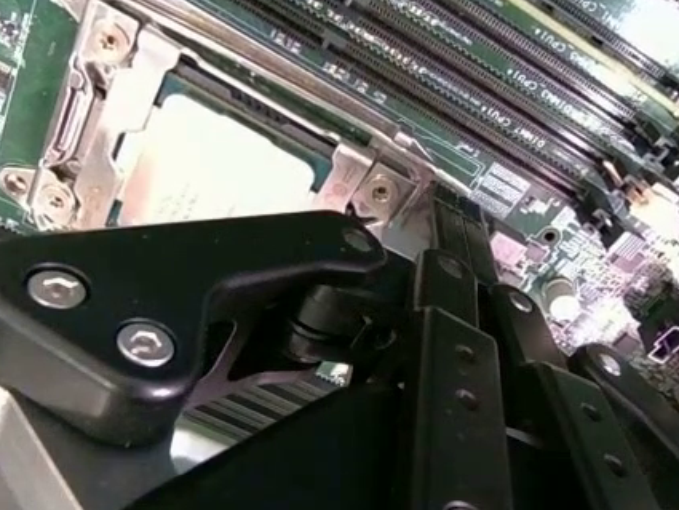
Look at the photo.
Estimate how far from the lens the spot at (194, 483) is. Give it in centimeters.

6.5

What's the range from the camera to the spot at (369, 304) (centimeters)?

11.1

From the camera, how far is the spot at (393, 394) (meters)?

0.088

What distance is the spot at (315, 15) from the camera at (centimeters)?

13.7

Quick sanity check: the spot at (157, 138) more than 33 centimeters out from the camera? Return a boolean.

false

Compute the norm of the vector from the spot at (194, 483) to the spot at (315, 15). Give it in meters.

0.104

